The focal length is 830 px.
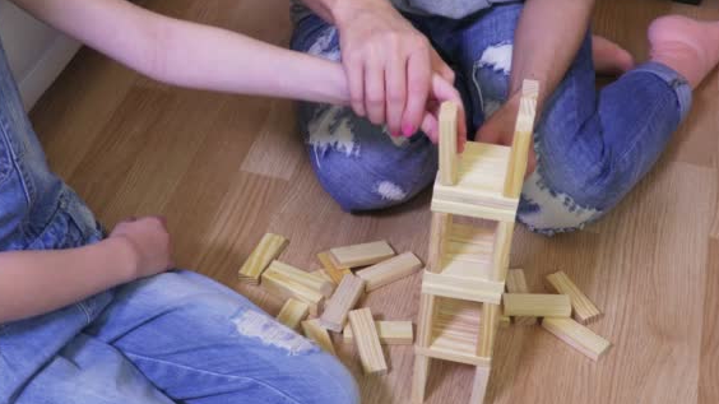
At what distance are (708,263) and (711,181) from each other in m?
0.17

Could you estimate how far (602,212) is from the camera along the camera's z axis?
1.13m

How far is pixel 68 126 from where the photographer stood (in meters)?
1.32

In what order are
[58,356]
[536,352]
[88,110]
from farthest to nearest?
1. [88,110]
2. [536,352]
3. [58,356]

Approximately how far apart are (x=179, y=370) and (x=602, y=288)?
1.83ft

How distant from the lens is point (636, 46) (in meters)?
1.46

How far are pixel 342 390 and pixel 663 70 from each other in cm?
69

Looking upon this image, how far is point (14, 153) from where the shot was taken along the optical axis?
78cm

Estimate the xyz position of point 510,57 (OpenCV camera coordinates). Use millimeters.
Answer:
(202, -193, 1110)

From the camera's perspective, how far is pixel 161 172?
124 cm

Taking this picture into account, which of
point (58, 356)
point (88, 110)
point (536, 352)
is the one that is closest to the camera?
point (58, 356)

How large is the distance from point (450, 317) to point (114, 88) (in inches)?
30.1

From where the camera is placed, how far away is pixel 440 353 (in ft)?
2.90

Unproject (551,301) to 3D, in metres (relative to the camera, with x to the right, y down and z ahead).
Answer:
(0.24, 0.13, 1.04)

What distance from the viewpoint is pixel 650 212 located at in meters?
1.19

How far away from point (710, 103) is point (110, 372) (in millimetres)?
1032

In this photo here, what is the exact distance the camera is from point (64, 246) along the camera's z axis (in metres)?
0.85

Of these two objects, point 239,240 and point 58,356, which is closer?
point 58,356

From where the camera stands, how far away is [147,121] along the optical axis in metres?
1.32

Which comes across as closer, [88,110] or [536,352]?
[536,352]

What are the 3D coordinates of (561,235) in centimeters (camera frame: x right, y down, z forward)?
(28, 5, 116)

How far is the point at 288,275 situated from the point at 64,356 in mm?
321

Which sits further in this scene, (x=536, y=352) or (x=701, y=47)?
(x=701, y=47)
